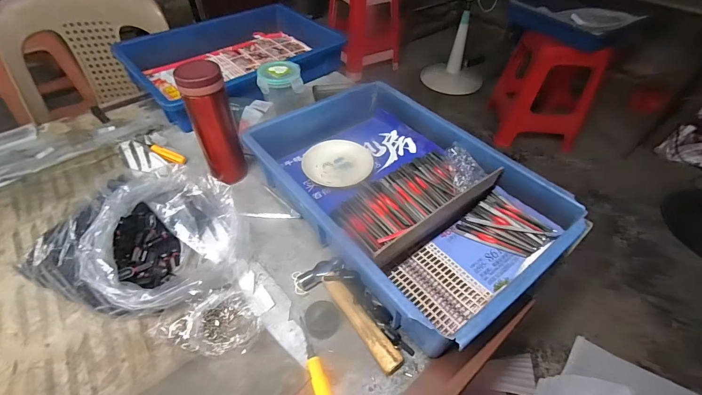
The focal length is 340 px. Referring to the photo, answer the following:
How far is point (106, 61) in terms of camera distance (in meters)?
0.90

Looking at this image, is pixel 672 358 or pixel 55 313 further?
pixel 672 358

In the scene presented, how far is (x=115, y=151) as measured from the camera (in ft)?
1.99

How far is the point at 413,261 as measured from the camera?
47.1 cm

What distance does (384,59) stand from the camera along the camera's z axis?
6.978 ft

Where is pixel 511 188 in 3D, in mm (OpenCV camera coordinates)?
(238, -13, 510)

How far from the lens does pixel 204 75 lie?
45.7 centimetres

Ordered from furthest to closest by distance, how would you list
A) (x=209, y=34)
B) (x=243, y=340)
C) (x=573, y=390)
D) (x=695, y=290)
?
(x=695, y=290)
(x=209, y=34)
(x=573, y=390)
(x=243, y=340)

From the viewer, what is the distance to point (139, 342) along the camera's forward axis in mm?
390

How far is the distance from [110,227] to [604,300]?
150.2 cm

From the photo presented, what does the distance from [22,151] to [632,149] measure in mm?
2372

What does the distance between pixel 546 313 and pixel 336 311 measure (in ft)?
3.96

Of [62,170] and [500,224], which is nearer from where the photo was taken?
[500,224]

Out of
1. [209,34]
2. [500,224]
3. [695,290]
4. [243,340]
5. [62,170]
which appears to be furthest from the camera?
[695,290]

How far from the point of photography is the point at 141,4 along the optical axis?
2.824ft

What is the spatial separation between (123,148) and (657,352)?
1606mm

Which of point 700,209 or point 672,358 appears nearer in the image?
point 672,358

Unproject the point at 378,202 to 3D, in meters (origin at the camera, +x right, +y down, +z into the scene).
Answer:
(0.041, 0.007, 0.506)

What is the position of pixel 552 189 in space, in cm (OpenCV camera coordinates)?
(27.5, -1.1, 47.0)

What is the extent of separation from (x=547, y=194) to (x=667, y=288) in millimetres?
1369

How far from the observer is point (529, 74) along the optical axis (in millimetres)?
1575

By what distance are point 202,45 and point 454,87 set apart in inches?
67.24

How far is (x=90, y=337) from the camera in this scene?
1.288ft
